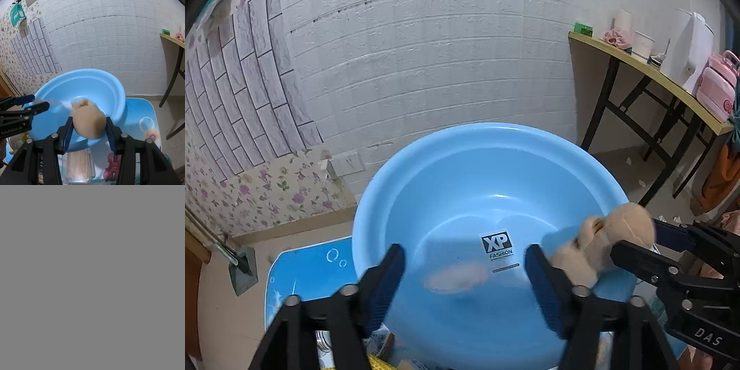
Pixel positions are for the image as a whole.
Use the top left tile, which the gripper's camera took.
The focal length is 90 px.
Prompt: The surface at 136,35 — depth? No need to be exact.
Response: Roughly 18 in.

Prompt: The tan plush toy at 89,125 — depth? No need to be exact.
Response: Roughly 4 in.

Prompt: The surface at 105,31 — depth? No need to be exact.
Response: Roughly 19 in.

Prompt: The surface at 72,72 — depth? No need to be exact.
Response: Roughly 11 in.

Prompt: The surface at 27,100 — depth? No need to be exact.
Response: Roughly 7 in.

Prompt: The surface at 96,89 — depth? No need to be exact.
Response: Roughly 11 in.

